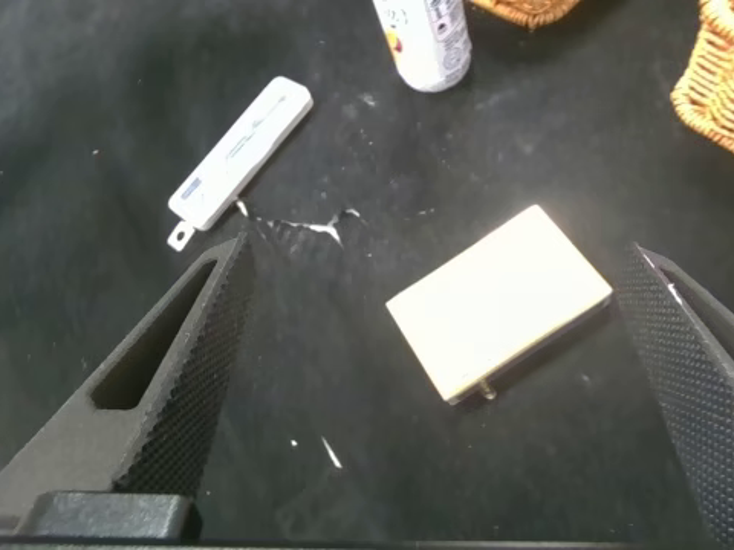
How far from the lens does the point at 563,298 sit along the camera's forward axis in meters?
0.236

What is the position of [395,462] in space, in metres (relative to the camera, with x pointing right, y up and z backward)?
(0.015, -0.095, -0.251)

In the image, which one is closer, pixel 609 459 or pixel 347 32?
pixel 609 459

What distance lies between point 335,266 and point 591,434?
0.169 meters

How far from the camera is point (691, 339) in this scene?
90 millimetres

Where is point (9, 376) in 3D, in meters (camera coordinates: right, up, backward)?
(-0.254, -0.073, -0.367)

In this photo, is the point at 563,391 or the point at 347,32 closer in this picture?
the point at 563,391

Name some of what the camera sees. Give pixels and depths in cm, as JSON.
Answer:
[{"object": "card box", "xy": [500, 300], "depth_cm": 24.6}]

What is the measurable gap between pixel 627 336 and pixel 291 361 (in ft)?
0.598

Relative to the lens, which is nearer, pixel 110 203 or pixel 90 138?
pixel 110 203

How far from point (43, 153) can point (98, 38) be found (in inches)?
5.15

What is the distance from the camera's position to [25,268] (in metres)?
0.405

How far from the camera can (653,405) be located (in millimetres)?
219

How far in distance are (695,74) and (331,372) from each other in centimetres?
25.2

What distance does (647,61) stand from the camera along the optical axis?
289 millimetres

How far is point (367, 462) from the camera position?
0.256 metres

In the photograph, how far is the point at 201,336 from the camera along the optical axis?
0.317 ft

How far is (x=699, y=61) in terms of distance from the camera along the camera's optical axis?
0.242 m
